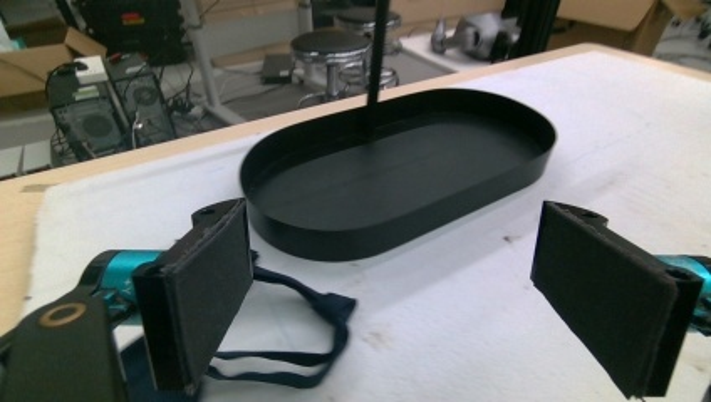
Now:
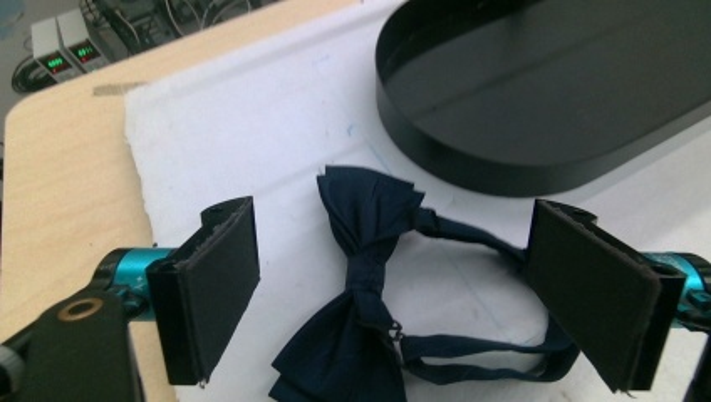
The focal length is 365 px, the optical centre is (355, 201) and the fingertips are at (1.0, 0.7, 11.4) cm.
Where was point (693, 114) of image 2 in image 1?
[466, 198]
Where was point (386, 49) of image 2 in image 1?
[258, 163]
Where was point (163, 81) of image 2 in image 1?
[85, 179]
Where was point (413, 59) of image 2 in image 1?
[285, 170]
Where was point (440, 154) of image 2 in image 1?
[281, 232]
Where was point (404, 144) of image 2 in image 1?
[258, 227]
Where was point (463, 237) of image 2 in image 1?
[273, 279]
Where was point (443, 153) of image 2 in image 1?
[283, 230]
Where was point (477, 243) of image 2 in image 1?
[282, 285]
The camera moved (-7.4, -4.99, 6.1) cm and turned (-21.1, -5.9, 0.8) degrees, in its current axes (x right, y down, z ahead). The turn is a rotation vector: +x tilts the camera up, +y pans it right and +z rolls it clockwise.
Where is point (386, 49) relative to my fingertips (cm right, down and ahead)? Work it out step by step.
In image 1: (258, 163)
Lens distortion: small
Without the rotation = (258, 163) rotated by (21.1, 5.9, -0.8) degrees = (287, 19)
Shift in x = 287 - 386 = -99 px
Pixels from centre = 287 - 355 = -68 px
Depth = (focal length * move right - pixels from centre * move ahead) / shift = (365 * (-7.4) - (-68) * 6.1) / (-99) = (-2701 - (-414.8)) / (-99) = -2286.2 / (-99) = 23.1 cm
Right of the camera = (x - centre x) * depth / focal length = (386 - 355) * 23.1 / 365 = 2.0 cm
Down from the camera = (y - centre y) * depth / focal length = (49 - 201) * 23.1 / 365 = -9.6 cm
Offset = (right, down, depth) - fingertips = (2.0, -9.6, 23.1) - (1.0, 0.7, 11.4) = (1.0, -10.3, 11.7) cm
Is that point where the fingertips would close? no
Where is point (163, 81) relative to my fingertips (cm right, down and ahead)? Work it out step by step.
In image 1: (85, 179)
Lens distortion: small
Without the rotation = (85, 179) rotated by (21.1, 5.9, -0.8) degrees = (117, 45)
Shift in x = 117 - 163 = -46 px
Pixels from centre = 117 - 355 = -238 px
Depth = (focal length * move right - pixels from centre * move ahead) / shift = (365 * (-7.4) - (-238) * 6.1) / (-46) = (-2701 - (-1451.8)) / (-46) = -1249.2 / (-46) = 27.2 cm
Right of the camera ≈ -14.5 cm
Down from the camera ≈ -9.0 cm
Offset = (right, down, depth) - fingertips = (-14.5, -9.0, 27.2) - (1.0, 0.7, 11.4) = (-15.5, -9.7, 15.8) cm
Is that point where the fingertips would close? no
